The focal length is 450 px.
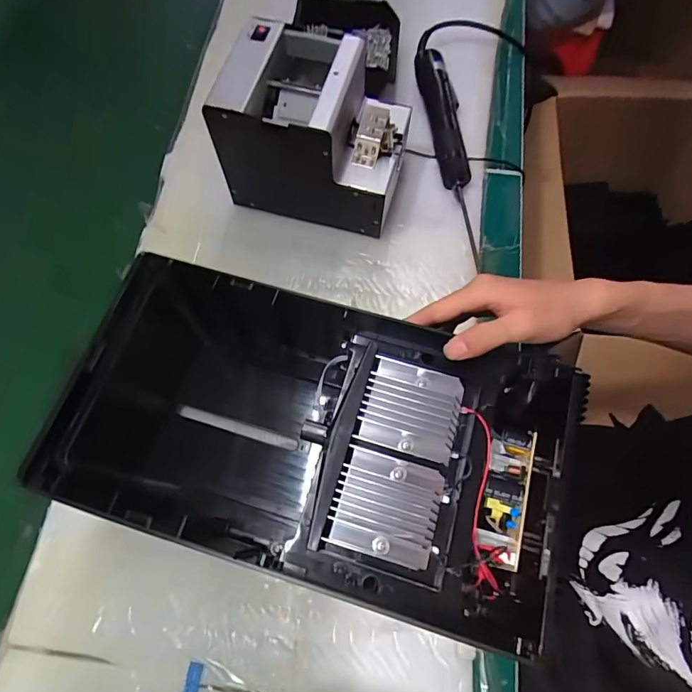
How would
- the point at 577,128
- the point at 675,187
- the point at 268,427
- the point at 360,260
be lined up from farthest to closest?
the point at 675,187 > the point at 577,128 > the point at 360,260 > the point at 268,427

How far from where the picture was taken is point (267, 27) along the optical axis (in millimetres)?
438

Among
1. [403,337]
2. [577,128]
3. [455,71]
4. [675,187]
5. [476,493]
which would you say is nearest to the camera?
[476,493]

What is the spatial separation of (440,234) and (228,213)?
0.254m

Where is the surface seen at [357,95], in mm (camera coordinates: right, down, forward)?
(12, -273, 494)

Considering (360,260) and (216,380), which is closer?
(216,380)

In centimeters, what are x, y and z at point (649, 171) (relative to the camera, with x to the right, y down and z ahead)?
(80.6, -46.5, 121.6)

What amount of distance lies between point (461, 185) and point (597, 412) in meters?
0.569

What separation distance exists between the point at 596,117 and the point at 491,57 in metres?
0.562

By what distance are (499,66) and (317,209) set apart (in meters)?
0.356

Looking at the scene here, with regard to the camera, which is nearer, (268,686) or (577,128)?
(268,686)

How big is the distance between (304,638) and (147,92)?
148.1 centimetres

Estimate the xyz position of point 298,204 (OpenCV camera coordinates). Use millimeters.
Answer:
(-54, -158, 508)

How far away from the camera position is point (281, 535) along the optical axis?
398mm

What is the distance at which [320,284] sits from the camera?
1.654 feet

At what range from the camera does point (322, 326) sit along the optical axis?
443 mm

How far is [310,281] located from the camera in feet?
1.679

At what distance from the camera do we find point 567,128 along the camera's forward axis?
109.1 centimetres

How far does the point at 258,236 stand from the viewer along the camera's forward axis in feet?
1.796

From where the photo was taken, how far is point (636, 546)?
31.5 cm

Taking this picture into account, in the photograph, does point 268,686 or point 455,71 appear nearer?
point 268,686

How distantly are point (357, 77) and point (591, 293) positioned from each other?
0.318 meters

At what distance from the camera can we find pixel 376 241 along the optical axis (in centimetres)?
52.2
